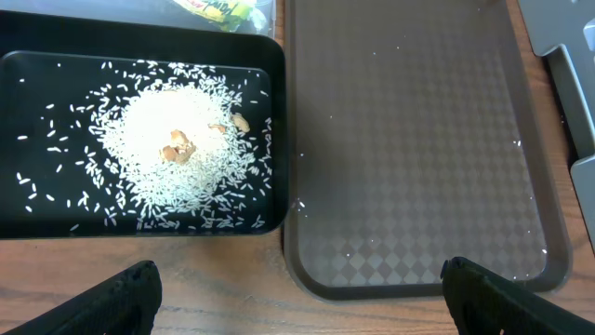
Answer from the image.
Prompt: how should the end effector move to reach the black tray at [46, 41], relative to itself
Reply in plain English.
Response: Go 9.2 inches to the left, 2.2 inches up and 9.0 inches forward.

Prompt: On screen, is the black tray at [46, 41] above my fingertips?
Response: Yes.

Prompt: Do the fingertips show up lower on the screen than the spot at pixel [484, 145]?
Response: Yes.

